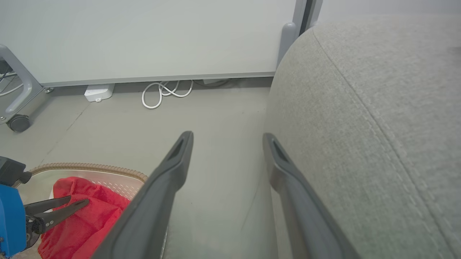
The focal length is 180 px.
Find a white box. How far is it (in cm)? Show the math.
Location: (98, 92)
Edges: (84, 94), (112, 92)
Span in pixels = √((112 - 84)² + (94 - 92)²) = 28 px
Actual span ≈ 10.3 cm
Distance from the camera = focal length · actual span / span in pixels = 180 · 10.3 / 28 = 66.2 cm
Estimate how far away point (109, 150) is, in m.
0.528
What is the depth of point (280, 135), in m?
0.246
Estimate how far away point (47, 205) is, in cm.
26.7
